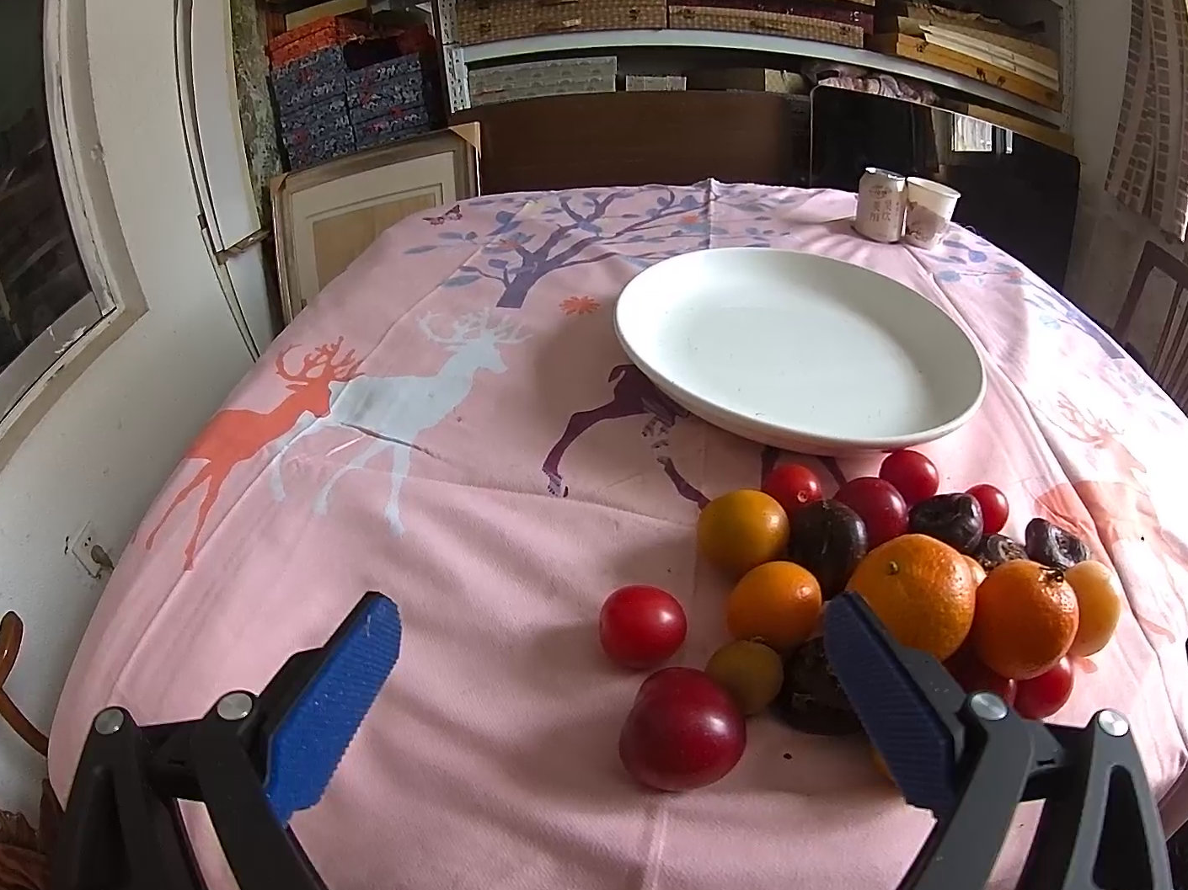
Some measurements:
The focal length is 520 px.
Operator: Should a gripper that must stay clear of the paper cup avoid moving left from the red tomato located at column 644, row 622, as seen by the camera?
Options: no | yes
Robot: no
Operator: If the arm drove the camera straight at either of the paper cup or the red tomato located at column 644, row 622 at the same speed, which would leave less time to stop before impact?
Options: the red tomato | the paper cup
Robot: the red tomato
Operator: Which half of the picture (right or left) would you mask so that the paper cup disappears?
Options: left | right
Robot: right
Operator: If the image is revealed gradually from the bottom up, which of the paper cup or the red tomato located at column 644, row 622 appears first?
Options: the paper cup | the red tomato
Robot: the red tomato
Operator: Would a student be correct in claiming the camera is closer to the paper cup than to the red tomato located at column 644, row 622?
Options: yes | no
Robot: no
